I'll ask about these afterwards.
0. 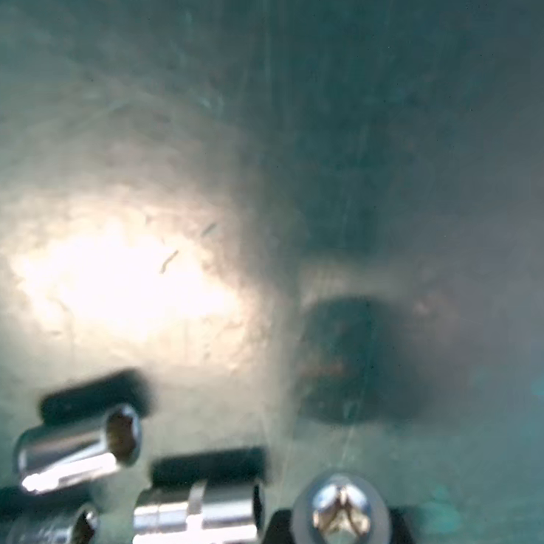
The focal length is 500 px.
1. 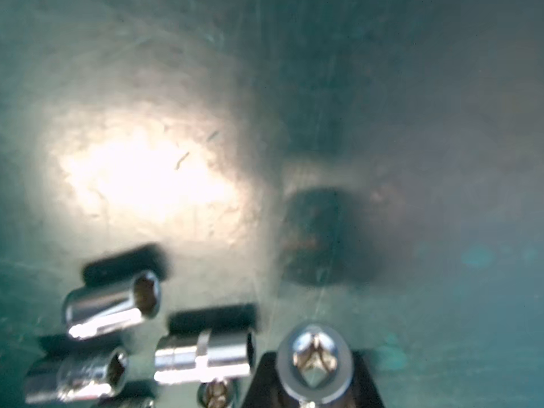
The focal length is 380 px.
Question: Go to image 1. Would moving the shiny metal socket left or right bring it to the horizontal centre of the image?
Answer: Right

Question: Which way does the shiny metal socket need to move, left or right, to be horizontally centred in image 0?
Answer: Right

